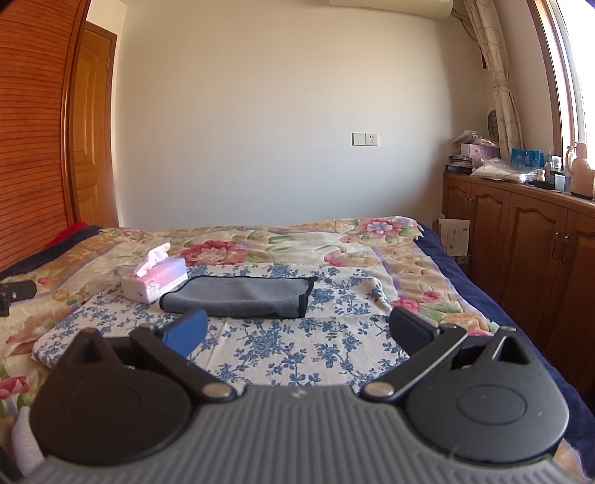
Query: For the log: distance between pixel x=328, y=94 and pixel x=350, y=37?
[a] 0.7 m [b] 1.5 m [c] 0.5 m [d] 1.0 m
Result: c
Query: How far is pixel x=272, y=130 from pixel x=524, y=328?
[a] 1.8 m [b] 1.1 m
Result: a
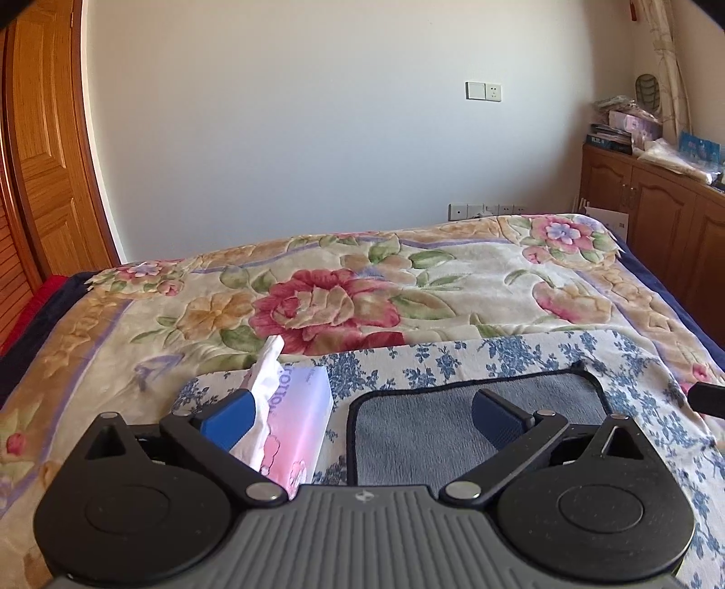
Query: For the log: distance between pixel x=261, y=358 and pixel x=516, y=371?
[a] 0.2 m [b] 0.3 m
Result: b
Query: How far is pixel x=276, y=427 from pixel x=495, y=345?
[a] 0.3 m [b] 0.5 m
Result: a
